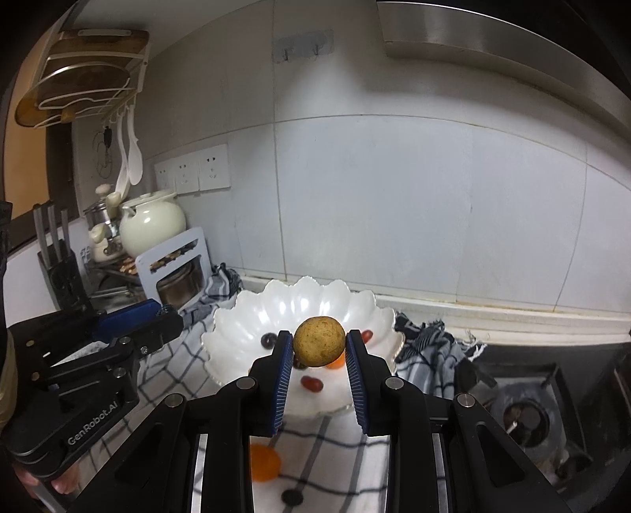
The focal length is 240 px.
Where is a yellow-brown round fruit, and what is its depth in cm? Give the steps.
Location: (320, 337)
Edge pixels: (319, 316), (319, 366)
Size in pixels = 366 - 316 = 50 px
Physical size ≈ 2.5 cm
Distance = focal length * physical size / size in pixels = 240 * 2.5 / 50 = 12.0 cm
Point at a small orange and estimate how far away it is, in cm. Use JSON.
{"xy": [264, 458], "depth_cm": 18.5}
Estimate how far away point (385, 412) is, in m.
0.068
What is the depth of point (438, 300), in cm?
40.9
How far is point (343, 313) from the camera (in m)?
0.419
